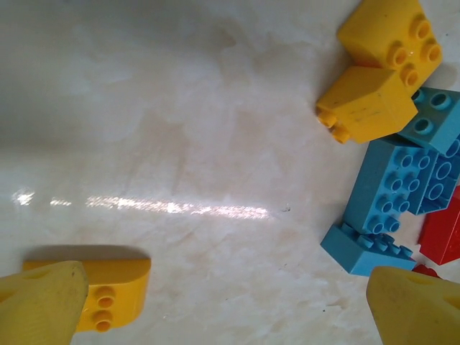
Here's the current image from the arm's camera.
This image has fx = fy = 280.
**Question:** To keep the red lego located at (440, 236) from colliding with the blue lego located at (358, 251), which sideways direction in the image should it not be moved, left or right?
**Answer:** Left

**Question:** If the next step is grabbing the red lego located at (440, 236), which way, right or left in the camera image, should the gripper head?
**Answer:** Right

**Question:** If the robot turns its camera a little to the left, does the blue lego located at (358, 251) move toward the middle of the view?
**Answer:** No

